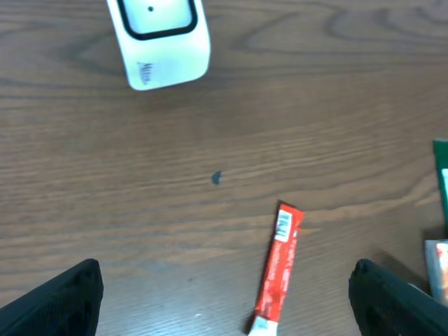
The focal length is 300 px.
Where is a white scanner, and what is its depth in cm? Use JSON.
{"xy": [161, 31], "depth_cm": 29.1}
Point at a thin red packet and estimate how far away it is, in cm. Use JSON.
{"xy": [290, 216], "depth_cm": 34.6}
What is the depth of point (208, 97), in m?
0.359
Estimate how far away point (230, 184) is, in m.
0.345
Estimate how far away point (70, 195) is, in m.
0.307
